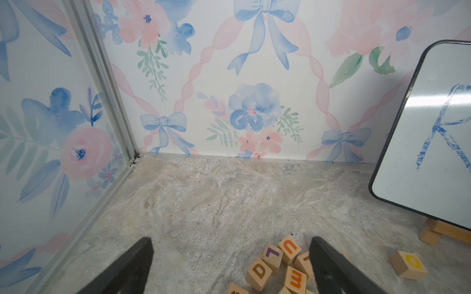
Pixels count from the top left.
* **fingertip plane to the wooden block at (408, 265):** 10.0 cm
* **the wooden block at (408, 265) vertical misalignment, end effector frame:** 19.8 cm down
